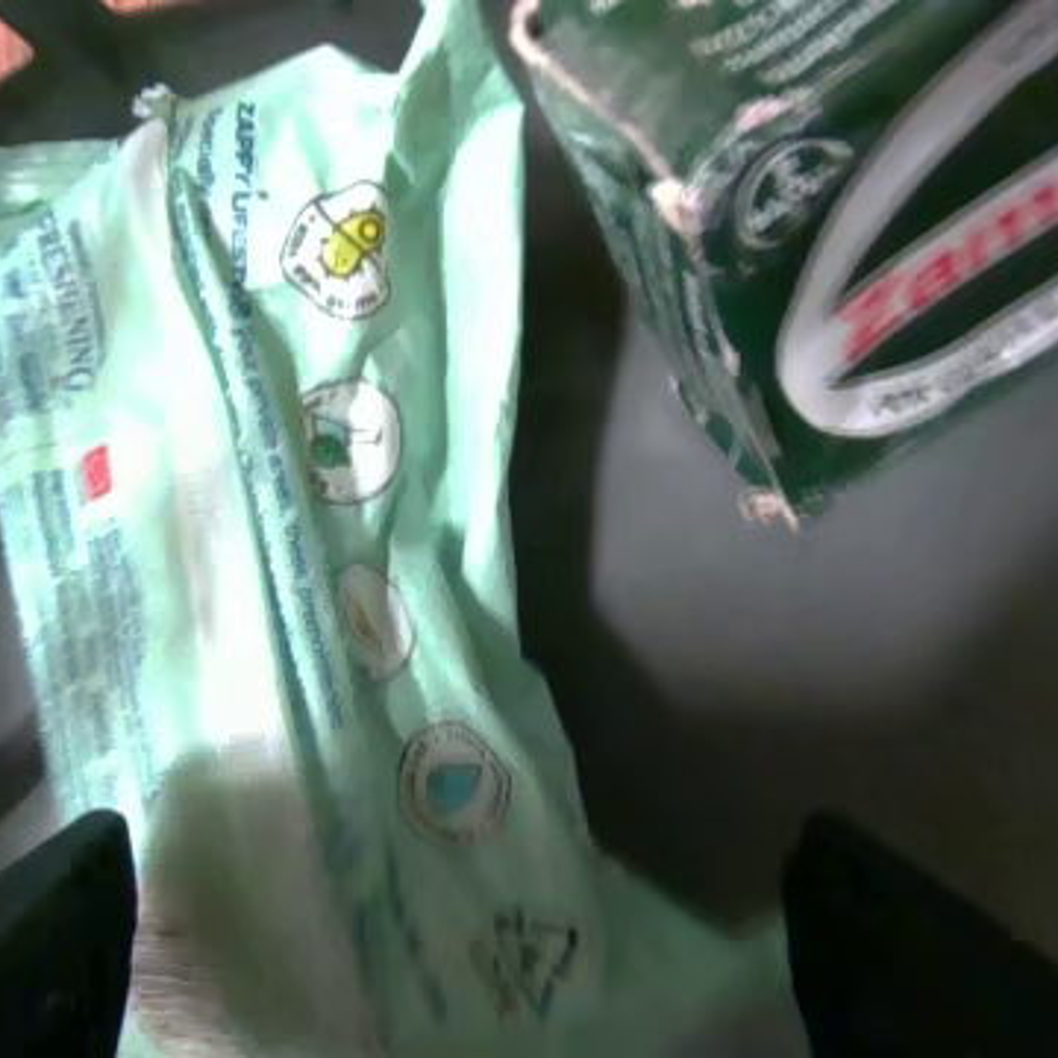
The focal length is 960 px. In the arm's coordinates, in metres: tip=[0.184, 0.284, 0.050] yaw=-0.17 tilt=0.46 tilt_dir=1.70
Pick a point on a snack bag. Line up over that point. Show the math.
Snack bag: at (233, 277)
Going straight down, the gripper lands at: (445, 868)
Error right in the image ≈ -0.020 m
Error up in the image ≈ 0.056 m
Image right, in the arm's axes = (cos(yaw), sin(yaw)) = (cos(-0.17), sin(-0.17)) = (0.986, -0.169)
Image up, in the arm's axes = (-sin(yaw), cos(yaw)) = (0.169, 0.986)
Move = error right × image right + error up × image up = -0.020 × (0.986, -0.169) + 0.056 × (0.169, 0.986) = (-0.010, 0.059) m
Target = tip + move = (0.184, 0.284) + (-0.010, 0.059) = (0.174, 0.343) m
Length of the move = √((-0.010)² + 0.059²) = 0.060 m
Lined up already (within 0.02 m)? 0.060 ≥ 0.02, so no
